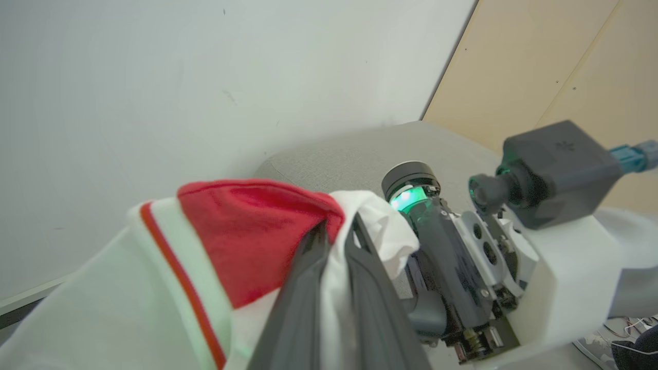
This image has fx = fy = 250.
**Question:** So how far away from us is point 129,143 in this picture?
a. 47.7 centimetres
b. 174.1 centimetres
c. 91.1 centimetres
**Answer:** a

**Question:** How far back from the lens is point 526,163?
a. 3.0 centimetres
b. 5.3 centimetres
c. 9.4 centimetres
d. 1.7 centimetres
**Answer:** c

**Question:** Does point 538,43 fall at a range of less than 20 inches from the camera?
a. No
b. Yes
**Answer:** a

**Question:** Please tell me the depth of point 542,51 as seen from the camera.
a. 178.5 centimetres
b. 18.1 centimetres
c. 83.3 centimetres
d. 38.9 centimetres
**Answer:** c

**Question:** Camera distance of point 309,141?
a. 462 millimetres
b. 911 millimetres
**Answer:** b

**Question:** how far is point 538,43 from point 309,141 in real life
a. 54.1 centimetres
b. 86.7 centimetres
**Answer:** b

